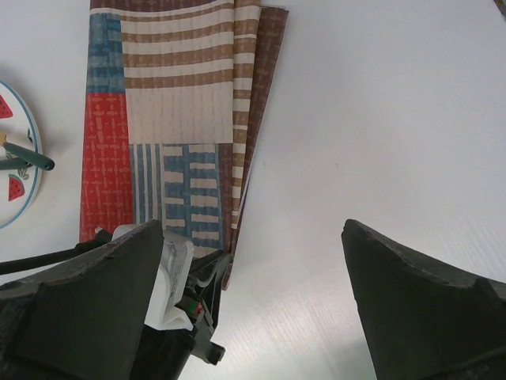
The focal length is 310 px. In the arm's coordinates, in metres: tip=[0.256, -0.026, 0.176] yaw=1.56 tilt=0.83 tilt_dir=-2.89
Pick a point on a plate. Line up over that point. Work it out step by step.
Plate: at (20, 184)
Where the gripper would land: (298, 190)
Error right in the picture ≈ -0.363 m
Error up in the picture ≈ -0.001 m
Picture right, in the arm's axes = (cos(yaw), sin(yaw)) = (cos(1.56), sin(1.56)) = (0.011, 1.000)
Picture up, in the arm's axes = (-sin(yaw), cos(yaw)) = (-1.000, 0.011)
Move = error right × picture right + error up × picture up = -0.363 × (0.011, 1.000) + (-0.001) × (-1.000, 0.011) = (-0.003, -0.363) m
Goal = tip + move = (0.256, -0.026) + (-0.003, -0.363) = (0.253, -0.389) m
Length of the move = √((-0.003)² + (-0.363)²) = 0.363 m
Lined up already (within 0.02 m)? 0.363 ≥ 0.02, so no
